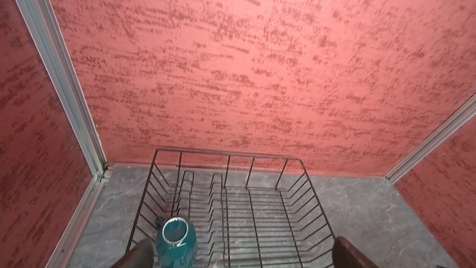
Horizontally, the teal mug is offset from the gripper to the left.
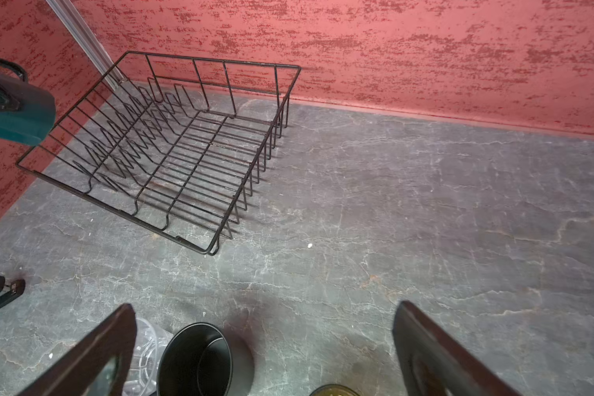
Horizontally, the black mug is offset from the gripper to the left.
